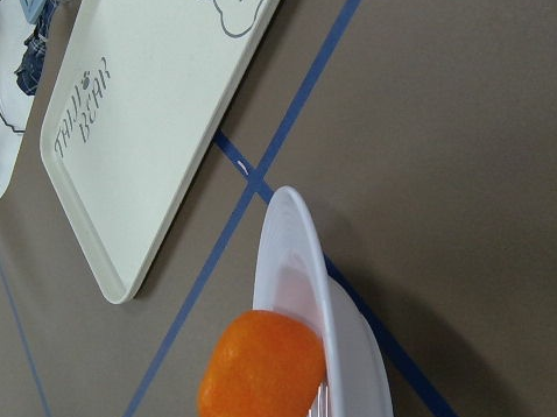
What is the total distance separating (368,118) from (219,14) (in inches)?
6.48

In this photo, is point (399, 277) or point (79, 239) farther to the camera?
point (79, 239)

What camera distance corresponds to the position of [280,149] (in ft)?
1.13

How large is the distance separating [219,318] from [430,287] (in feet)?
0.57

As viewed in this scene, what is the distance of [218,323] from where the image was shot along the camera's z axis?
1.255 ft

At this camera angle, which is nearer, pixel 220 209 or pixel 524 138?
pixel 524 138

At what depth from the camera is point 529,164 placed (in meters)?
0.23

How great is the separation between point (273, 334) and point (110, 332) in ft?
1.08

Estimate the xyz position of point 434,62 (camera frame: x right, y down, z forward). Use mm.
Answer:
(77, -73, 268)

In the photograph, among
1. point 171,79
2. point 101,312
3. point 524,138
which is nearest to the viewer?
point 524,138

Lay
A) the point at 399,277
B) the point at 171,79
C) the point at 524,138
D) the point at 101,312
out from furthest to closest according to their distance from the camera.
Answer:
1. the point at 101,312
2. the point at 171,79
3. the point at 399,277
4. the point at 524,138

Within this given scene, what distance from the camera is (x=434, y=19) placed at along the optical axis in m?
0.27

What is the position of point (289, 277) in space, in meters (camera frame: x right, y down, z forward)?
(0.005, 0.033, 0.257)

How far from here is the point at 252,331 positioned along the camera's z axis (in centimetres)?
21.6

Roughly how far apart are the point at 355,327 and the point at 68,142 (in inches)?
18.64

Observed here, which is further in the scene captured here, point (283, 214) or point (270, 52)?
point (270, 52)

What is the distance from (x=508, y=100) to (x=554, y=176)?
40 millimetres

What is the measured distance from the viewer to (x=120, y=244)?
0.49 meters

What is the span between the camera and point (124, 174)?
0.49 m

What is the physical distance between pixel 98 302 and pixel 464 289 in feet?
1.25

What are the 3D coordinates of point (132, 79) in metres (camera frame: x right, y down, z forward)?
(-0.130, -0.115, 0.490)

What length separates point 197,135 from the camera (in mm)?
410

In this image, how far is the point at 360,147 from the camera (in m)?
0.30
